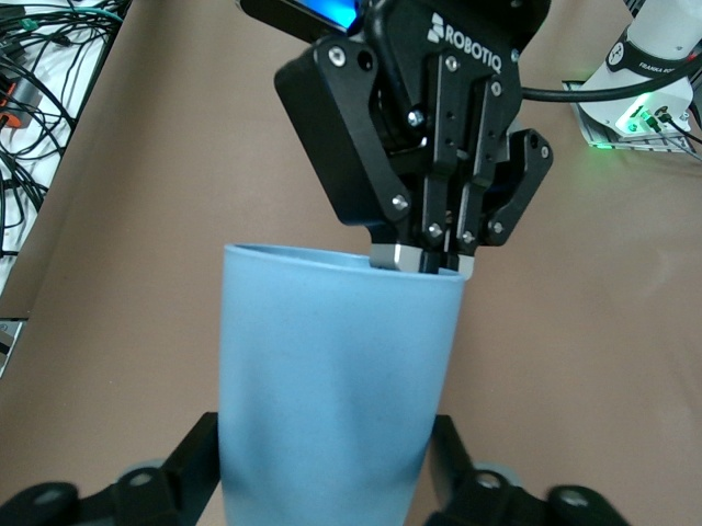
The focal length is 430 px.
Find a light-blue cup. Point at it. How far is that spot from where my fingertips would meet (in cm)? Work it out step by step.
Where the fingertips would meet: pixel (327, 428), depth ~ 16.4 cm
Light-blue cup: pixel (337, 342), depth ~ 10.3 cm
Forward = object depth - fingertip depth = 10.3 - 16.4 = -6.1 cm
Right of the fingertips ~ 0.6 cm
Down from the fingertips ~ -4.4 cm
Straight-line distance = sqrt(forward**2 + right**2 + down**2) = sqrt((-6.1)**2 + 0.6**2 + (-4.4)**2) = 7.5 cm
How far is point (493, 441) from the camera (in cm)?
52.2
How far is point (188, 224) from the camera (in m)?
0.639
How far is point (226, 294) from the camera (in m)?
0.116
